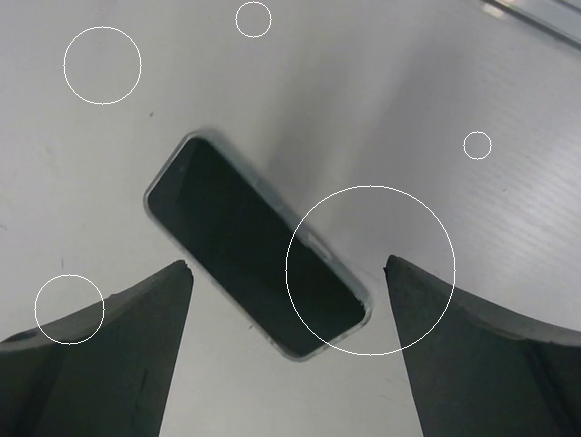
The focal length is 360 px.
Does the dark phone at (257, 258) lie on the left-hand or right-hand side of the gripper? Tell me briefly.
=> To grasp the dark phone at (257, 258), the jaws have to slide left.
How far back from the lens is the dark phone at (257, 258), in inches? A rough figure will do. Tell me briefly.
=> The dark phone at (257, 258) is at a depth of 8 inches.
